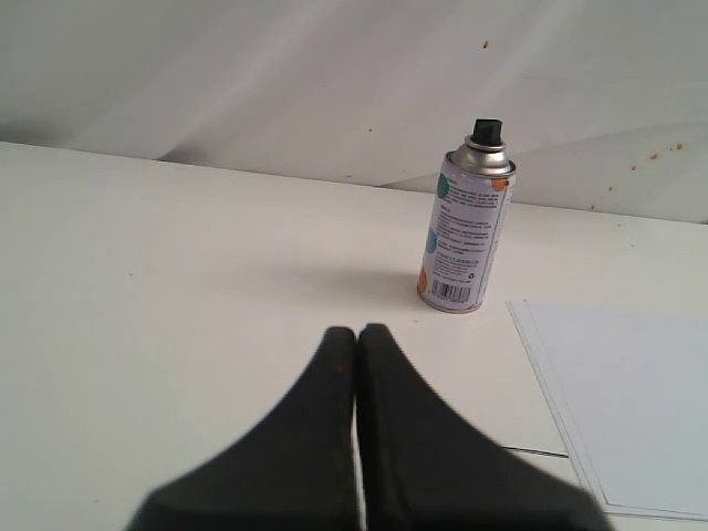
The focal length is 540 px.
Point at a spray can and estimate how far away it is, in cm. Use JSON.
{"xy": [476, 181], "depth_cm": 42.7}
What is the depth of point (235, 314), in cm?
44.8
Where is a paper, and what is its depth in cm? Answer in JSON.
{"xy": [623, 376], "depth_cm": 42.7}
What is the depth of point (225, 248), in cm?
54.0
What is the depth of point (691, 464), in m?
0.35
